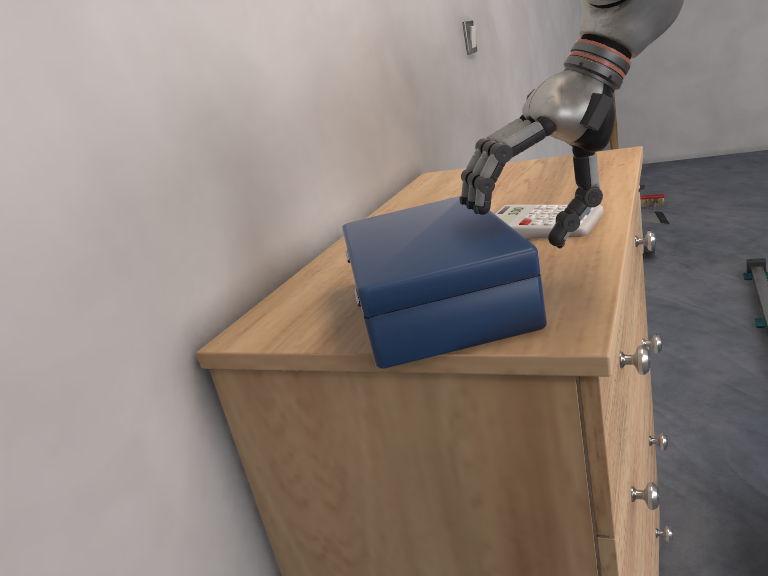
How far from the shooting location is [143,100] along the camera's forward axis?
26.53 inches

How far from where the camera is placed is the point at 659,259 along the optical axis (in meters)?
3.044

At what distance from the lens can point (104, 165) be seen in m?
0.625

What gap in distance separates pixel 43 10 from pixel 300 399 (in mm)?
453

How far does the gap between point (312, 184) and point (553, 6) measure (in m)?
2.582

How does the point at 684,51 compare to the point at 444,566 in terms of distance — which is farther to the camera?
the point at 684,51

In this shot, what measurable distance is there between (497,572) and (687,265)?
2.591m

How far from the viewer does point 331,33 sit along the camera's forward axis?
1052mm

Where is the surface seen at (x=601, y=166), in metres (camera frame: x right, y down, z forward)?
(0.385, -0.215, 1.115)

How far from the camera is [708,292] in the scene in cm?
262.8

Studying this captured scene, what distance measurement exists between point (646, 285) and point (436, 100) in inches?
68.09

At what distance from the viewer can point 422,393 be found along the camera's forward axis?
637mm

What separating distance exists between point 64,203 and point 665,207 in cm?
371.7

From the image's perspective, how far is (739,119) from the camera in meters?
4.371

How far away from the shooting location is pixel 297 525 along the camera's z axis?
0.799 m

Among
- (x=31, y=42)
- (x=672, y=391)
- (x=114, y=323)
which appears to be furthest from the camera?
(x=672, y=391)

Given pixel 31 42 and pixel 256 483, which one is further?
pixel 256 483

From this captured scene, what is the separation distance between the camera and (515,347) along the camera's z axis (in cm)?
57.6

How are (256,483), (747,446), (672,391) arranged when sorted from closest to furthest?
(256,483) < (747,446) < (672,391)

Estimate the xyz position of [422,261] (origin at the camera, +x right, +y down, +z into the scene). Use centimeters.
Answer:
(3.6, -2.5, 59.5)

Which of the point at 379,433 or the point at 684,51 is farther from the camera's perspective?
the point at 684,51

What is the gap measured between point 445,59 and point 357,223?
0.957 metres

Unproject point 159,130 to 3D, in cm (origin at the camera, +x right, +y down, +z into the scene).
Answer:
(-24.7, -17.3, 69.3)
